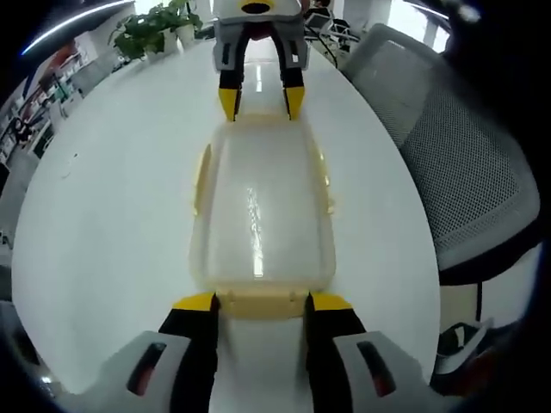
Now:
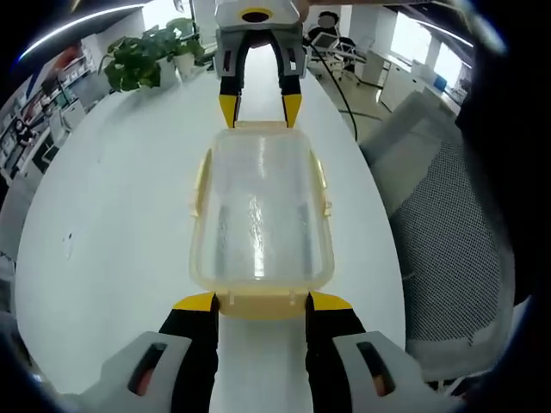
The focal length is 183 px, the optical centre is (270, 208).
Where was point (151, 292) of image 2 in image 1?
[142, 156]
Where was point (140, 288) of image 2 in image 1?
[133, 157]
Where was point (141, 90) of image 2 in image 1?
[146, 57]
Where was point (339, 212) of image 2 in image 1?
[319, 95]
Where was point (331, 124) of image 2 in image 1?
[313, 59]
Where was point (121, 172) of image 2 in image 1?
[131, 101]
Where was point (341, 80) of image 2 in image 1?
[336, 59]
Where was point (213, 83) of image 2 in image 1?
[211, 45]
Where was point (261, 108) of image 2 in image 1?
[253, 52]
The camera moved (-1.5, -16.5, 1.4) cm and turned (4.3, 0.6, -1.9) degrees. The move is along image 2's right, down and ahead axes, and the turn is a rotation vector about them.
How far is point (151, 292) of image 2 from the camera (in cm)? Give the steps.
Match in image 1: (142, 156)
Lens distortion: too large to triangulate
Depth by eye ≈ 17.7 cm
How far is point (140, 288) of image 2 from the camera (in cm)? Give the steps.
Match in image 1: (133, 157)
Lens distortion: too large to triangulate
Depth by eye ≈ 17.7 cm
